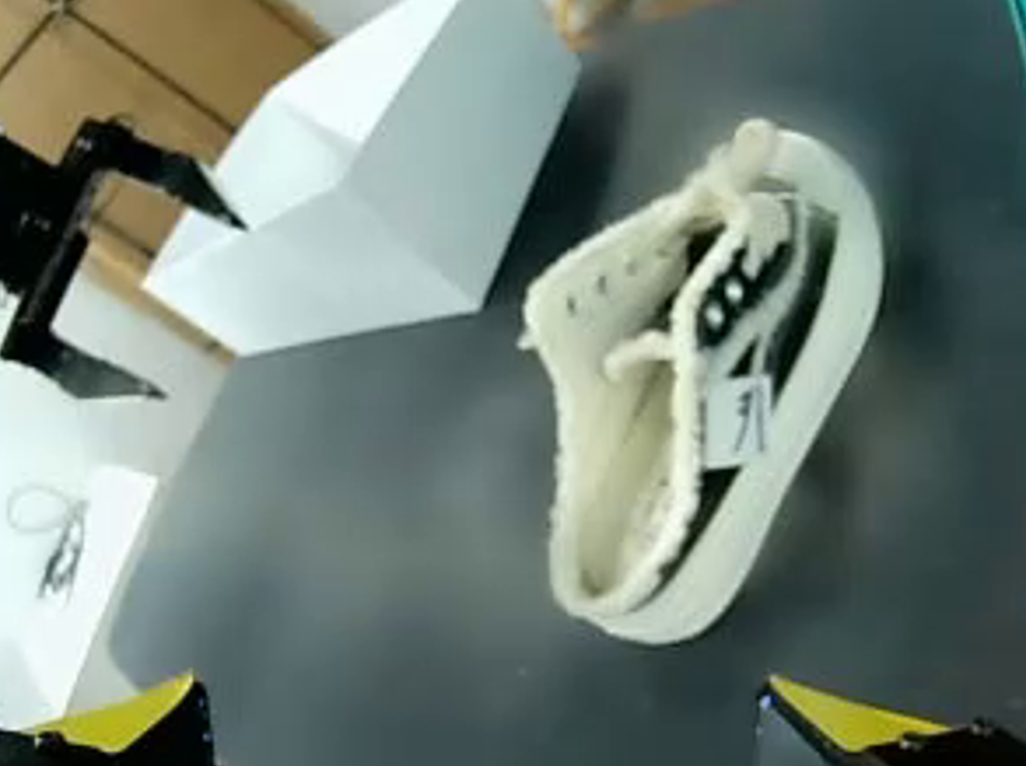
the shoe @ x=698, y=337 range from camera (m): 0.26
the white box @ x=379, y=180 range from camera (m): 0.46
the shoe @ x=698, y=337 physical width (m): 0.14
